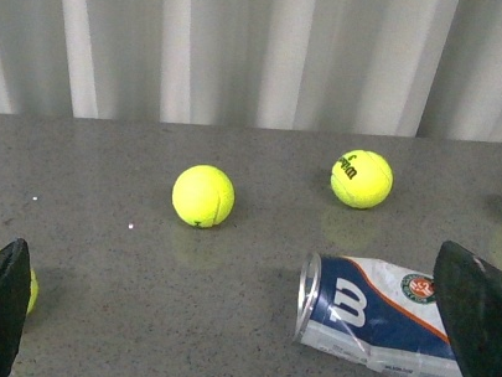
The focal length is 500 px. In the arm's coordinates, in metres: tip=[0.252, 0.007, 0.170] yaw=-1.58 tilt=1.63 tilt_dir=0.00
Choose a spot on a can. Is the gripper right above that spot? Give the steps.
Can: pixel (366, 310)
Spot straight below the gripper: below the picture
Offset right in the picture ≈ 0.139 m
Offset up in the picture ≈ 0.209 m
Picture right, in the arm's axes = (cos(yaw), sin(yaw)) = (cos(-1.58), sin(-1.58)) = (-0.009, -1.000)
Picture up, in the arm's axes = (-sin(yaw), cos(yaw)) = (1.000, -0.009)
Move = offset right × picture right + offset up × picture up = 0.139 × (-0.009, -1.000) + 0.209 × (1.000, -0.009) = (0.208, -0.141) m
New position = tip + move = (0.252, 0.007) + (0.208, -0.141) = (0.460, -0.134) m
Distance to move = √(0.208² + (-0.141)²) = 0.251 m
Lined up (within 0.02 m)? 0.251 ≥ 0.02, so no
